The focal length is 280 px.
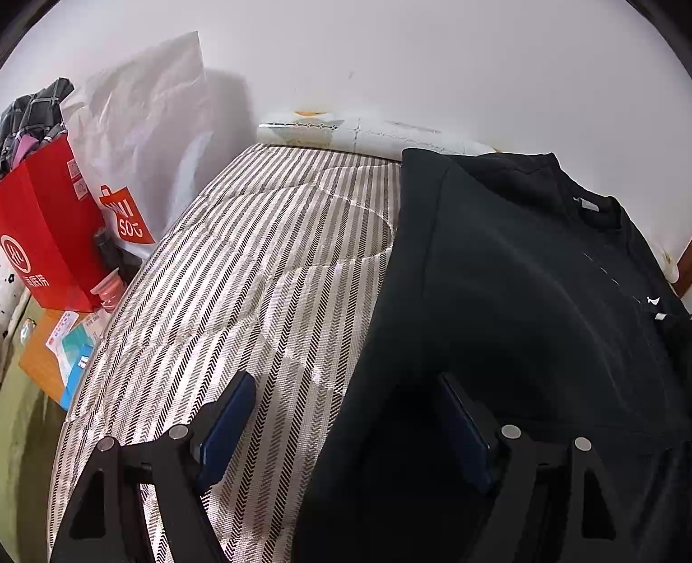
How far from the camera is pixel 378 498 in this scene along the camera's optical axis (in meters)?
0.075

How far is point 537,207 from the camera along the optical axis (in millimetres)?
211

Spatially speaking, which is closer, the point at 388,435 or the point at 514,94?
the point at 388,435

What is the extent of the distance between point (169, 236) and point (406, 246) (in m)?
0.147

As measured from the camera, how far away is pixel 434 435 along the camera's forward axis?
0.302ft

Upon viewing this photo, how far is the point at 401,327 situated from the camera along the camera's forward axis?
0.111 meters

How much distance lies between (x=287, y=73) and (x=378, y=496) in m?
0.347

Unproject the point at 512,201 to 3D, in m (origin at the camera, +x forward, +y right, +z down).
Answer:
(0.212, 0.150, -0.074)

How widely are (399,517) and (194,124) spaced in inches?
13.05

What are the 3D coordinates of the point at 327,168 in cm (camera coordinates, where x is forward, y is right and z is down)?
(23.0, -1.6, -9.9)

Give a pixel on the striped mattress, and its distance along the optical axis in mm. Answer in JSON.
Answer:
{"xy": [239, 278], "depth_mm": 137}

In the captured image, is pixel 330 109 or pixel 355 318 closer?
pixel 355 318

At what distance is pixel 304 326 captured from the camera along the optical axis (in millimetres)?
123

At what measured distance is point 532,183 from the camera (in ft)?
0.683

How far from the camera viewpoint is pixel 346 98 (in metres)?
0.248

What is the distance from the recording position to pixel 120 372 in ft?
0.300

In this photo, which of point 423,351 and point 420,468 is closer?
point 420,468

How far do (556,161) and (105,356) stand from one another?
1.302 ft
